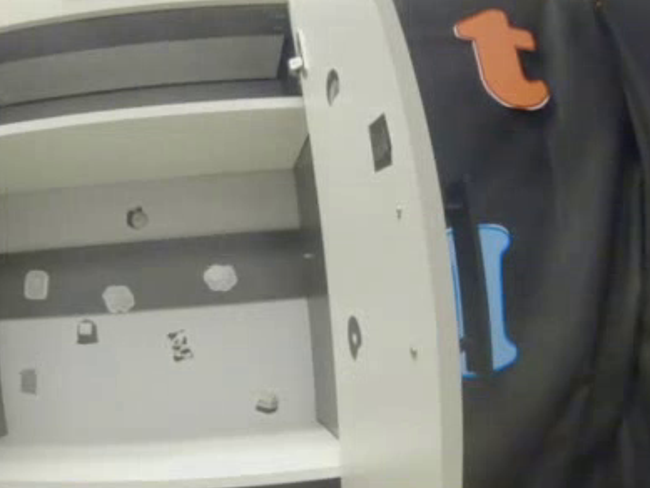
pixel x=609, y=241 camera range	868 millimetres
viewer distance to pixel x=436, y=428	289 millimetres
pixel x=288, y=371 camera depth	739 millimetres
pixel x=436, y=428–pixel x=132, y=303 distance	530 millimetres
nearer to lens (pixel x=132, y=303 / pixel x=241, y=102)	Pixel x=241, y=102
